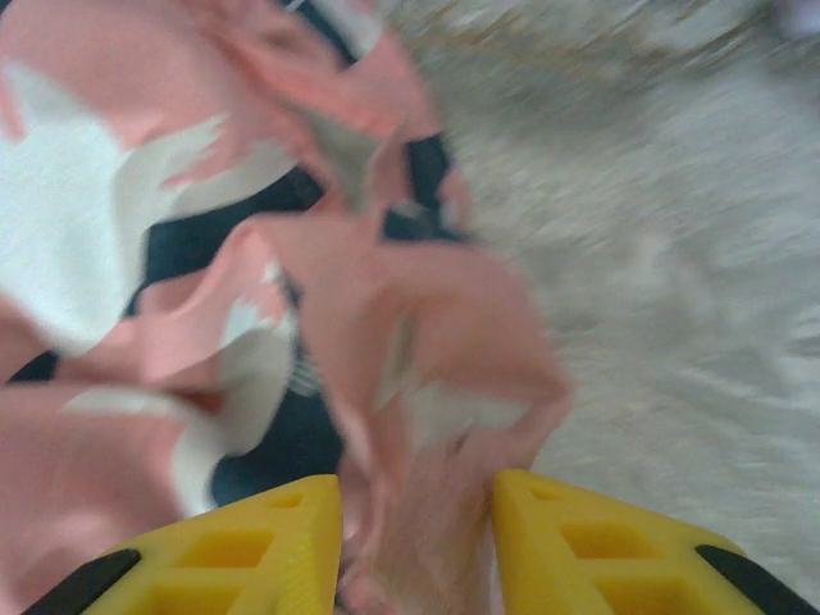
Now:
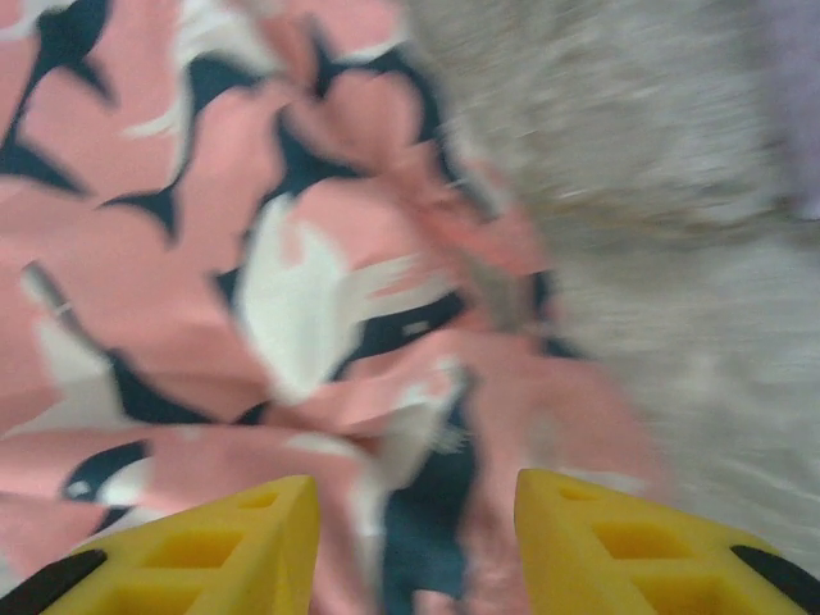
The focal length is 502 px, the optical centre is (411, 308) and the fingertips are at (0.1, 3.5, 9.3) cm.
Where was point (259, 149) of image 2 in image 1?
out of view
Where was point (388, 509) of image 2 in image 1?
[226, 479]
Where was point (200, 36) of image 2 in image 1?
out of view
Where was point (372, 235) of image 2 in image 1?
[158, 88]
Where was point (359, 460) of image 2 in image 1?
[186, 420]
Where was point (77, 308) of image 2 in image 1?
out of view
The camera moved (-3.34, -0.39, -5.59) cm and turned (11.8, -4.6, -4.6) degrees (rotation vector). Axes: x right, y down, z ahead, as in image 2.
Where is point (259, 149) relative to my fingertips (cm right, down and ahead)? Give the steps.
In image 1: out of view, so can't triangulate
Depth: about 19.7 cm
Right of the camera = (x - centre x) * depth / focal length = (259 - 411) * 19.7 / 502 = -6.0 cm
Down from the camera = (y - centre y) * depth / focal length = (149 - 308) * 19.7 / 502 = -6.2 cm
From the fingertips = (right, down, depth) - fingertips = (-6.0, -6.2, 19.7) - (0.1, 3.5, 9.3) = (-6.1, -9.7, 10.4) cm
Between the fingers? no
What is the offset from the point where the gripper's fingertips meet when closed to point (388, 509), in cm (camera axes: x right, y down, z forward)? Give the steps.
In image 1: (226, 479)
Lens distortion: small
Without the rotation = (226, 479) rotated by (-11.8, 4.6, 4.6) degrees = (238, 582)
Parallax in x = 238 - 388 = -150 px
Pixels from centre = 238 - 411 = -173 px
Depth = (focal length * move right - pixels from centre * move ahead) / parallax = (502 * (-3.34) - (-173) * (-5.59)) / (-150) = (-1676.68 - 967.07) / (-150) = -2643.75 / (-150) = 17.6 cm
Right of the camera = (x - centre x) * depth / focal length = (388 - 411) * 17.6 / 502 = -0.8 cm
Down from the camera = (y - centre y) * depth / focal length = (509 - 308) * 17.6 / 502 = 7.0 cm
From the fingertips = (right, down, depth) - fingertips = (-0.8, 7.0, 17.6) - (0.1, 3.5, 9.3) = (-0.9, 3.5, 8.3) cm
Between the fingers? no
